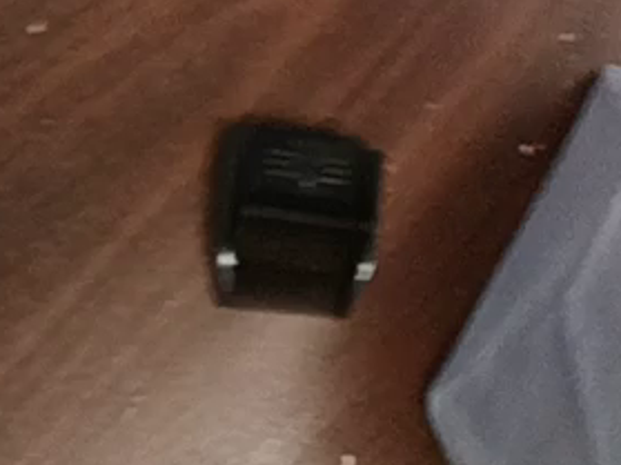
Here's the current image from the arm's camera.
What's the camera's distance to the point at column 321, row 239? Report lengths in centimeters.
21.8 centimeters
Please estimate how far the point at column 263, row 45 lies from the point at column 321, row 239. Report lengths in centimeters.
6.2 centimeters
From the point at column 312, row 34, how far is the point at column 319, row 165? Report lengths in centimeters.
4.5 centimeters
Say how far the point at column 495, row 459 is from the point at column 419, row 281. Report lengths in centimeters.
6.3 centimeters
